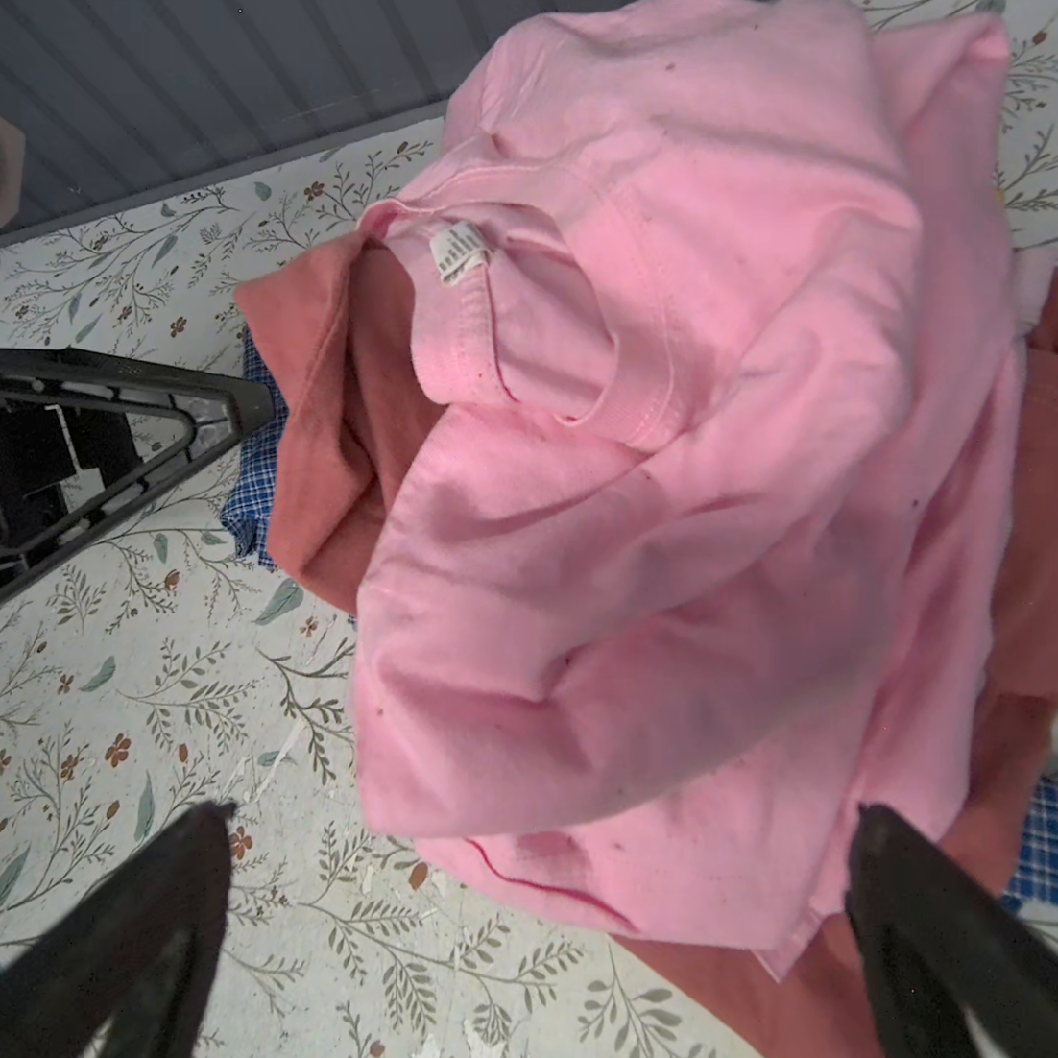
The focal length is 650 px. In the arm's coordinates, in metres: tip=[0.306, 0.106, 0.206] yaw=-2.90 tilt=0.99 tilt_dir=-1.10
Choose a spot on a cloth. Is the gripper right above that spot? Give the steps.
Cloth: pixel (673, 598)
Going straight down, the gripper lands at: (664, 840)
Offset right in the image ≈ 0.016 m
Offset up in the image ≈ 0.048 m
Image right, in the arm's axes = (cos(yaw), sin(yaw)) = (cos(-2.90), sin(-2.90)) = (-0.971, -0.239)
Image up, in the arm's axes = (-sin(yaw), cos(yaw)) = (0.239, -0.971)
Move = offset right × image right + offset up × image up = 0.016 × (-0.971, -0.239) + 0.048 × (0.239, -0.971) = (-0.004, -0.050) m
New position = tip + move = (0.306, 0.106) + (-0.004, -0.050) = (0.302, 0.056) m
Length of the move = √((-0.004)² + (-0.050)²) = 0.050 m
Lined up (within 0.02 m)? 0.050 ≥ 0.02, so no
